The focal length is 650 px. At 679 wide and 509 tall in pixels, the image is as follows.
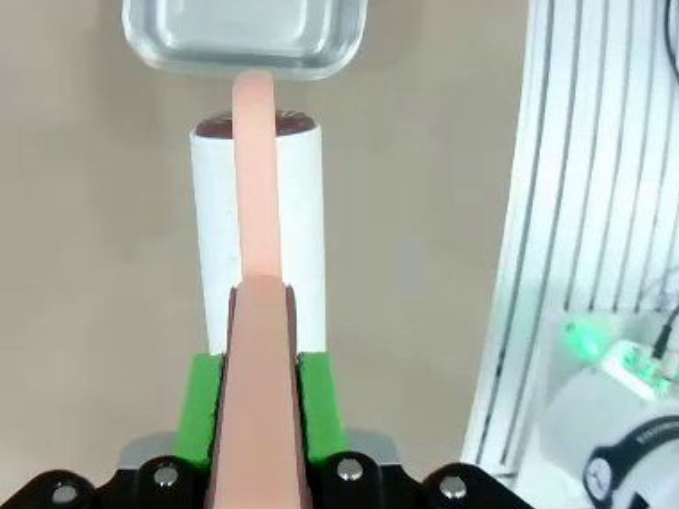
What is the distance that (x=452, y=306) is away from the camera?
441mm

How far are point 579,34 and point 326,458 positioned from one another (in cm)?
54.9

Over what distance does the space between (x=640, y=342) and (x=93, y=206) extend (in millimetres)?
547

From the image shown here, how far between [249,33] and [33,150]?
0.154 meters

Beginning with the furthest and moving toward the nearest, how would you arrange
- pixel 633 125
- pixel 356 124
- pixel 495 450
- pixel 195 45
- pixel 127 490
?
pixel 495 450, pixel 633 125, pixel 356 124, pixel 195 45, pixel 127 490

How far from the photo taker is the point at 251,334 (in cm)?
14.1

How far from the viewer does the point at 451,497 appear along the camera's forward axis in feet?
0.342

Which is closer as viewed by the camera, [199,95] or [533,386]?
[199,95]

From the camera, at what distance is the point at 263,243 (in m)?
0.163

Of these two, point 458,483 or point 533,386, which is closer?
point 458,483

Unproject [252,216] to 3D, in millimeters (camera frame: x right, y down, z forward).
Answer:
(-22, -9, 163)

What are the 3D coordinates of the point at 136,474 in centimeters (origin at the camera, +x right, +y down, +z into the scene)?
(-3.5, 3.9, 10.6)

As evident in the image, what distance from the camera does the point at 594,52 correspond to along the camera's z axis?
0.558 meters

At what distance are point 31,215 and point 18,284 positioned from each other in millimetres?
49

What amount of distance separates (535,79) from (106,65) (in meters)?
0.375

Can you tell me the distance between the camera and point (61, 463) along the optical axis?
0.431 metres

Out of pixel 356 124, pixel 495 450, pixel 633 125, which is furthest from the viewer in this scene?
pixel 495 450

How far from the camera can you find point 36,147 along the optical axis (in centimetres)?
36.9

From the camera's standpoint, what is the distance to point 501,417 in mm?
640

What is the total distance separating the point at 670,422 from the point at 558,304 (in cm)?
16.3

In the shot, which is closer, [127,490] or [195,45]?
[127,490]

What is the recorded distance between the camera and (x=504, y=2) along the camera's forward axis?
391 millimetres

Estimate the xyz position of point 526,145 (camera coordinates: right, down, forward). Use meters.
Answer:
(0.171, -0.097, 0.570)
